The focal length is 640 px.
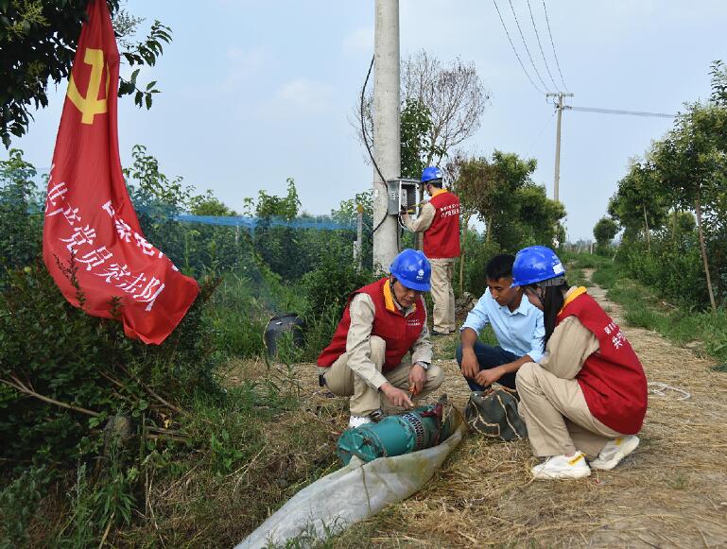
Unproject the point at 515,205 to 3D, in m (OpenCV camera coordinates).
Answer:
(3.92, -1.78, 16.44)

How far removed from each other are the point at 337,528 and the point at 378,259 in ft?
16.4

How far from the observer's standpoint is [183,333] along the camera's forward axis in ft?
13.8

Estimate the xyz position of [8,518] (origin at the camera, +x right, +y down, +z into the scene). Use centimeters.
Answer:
(-181, 124, 324)

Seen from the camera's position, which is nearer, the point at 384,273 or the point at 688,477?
the point at 688,477

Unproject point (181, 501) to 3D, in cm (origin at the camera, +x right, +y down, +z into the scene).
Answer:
(-100, 125, 353)

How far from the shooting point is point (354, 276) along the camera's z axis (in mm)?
6941

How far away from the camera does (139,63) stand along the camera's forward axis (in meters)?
4.72

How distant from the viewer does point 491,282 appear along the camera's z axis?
4199 mm

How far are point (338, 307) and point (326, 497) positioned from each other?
145 inches

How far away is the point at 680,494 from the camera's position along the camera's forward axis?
310 centimetres

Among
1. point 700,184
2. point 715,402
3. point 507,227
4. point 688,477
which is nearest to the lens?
point 688,477

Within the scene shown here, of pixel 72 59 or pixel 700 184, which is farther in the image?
pixel 700 184

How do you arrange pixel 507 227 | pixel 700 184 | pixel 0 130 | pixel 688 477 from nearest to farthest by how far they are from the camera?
pixel 688 477 < pixel 0 130 < pixel 700 184 < pixel 507 227

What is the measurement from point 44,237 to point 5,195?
121 inches

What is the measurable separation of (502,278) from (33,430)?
116 inches

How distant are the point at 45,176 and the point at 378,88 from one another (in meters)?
3.83

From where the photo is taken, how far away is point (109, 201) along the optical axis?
4.26 m

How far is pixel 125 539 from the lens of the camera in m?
3.44

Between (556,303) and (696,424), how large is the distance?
5.90 ft

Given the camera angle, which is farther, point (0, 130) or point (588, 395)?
point (0, 130)

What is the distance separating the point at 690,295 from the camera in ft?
32.6

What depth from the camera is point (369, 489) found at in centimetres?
319
